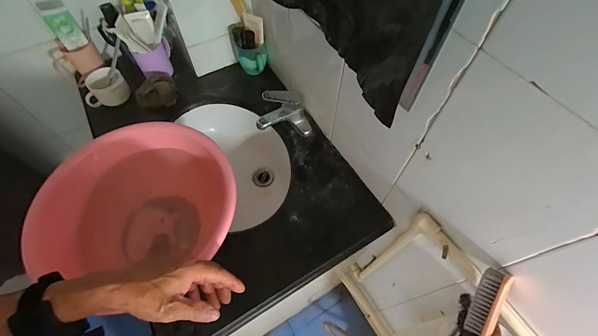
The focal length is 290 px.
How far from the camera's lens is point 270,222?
62.3cm

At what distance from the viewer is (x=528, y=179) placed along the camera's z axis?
0.312 meters

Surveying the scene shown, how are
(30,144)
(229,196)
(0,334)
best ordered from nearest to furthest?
(0,334)
(229,196)
(30,144)

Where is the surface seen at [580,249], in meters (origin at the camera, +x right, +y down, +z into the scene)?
(0.296, 0.085, 0.301)

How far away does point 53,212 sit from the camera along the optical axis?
1.835 ft

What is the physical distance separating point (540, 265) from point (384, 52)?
1.070 ft

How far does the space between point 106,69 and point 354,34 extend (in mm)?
732

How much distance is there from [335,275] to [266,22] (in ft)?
2.730

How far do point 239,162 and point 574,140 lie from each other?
772 millimetres

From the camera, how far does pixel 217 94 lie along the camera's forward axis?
32.03 inches

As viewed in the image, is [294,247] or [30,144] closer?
[294,247]

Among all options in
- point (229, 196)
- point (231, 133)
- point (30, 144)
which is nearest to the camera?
point (229, 196)

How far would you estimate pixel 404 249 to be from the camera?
60.8 centimetres

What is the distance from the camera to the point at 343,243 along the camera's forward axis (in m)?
0.591

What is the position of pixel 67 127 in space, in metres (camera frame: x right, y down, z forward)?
(-0.815, -0.143, 1.008)

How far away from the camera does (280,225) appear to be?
61.9 centimetres

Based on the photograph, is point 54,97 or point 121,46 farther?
point 54,97

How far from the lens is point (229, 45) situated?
0.828 meters

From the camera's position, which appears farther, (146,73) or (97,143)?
(146,73)

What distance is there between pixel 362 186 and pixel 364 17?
36.9 centimetres

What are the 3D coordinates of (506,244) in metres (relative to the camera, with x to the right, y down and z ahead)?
(0.277, 0.102, 0.383)

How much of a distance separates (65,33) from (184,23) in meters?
0.356

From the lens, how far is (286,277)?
58.0cm
